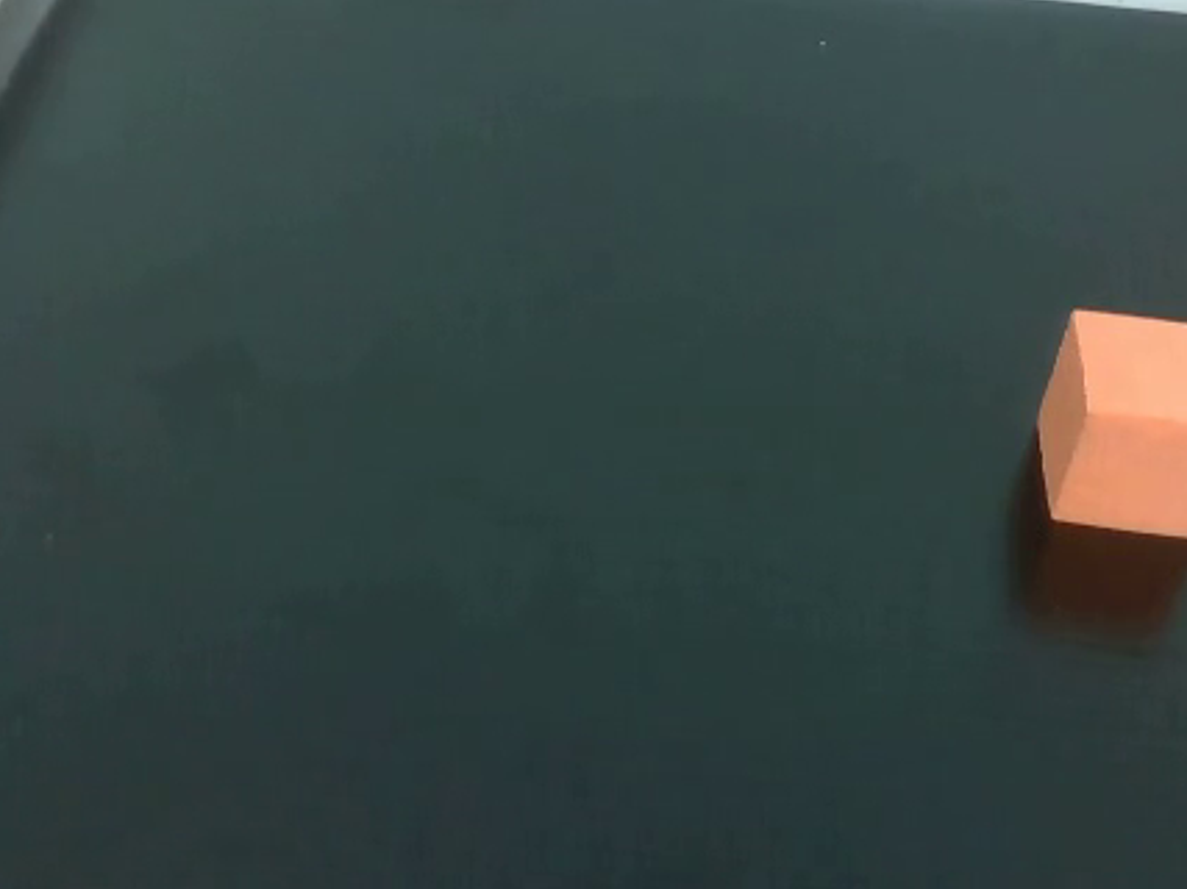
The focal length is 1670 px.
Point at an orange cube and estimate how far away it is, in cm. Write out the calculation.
Location: (1141, 418)
Endpoints: (1125, 531), (1157, 319)
Apparent size = √((1157 - 1125)² + (531 - 319)²) = 214 px
True size ≈ 5.2 cm
Depth = focal length × true size / apparent size = 1670 × 5.2 / 214 = 40.6 cm
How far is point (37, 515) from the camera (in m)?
0.376
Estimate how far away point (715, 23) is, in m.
0.581
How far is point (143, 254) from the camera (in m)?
0.452
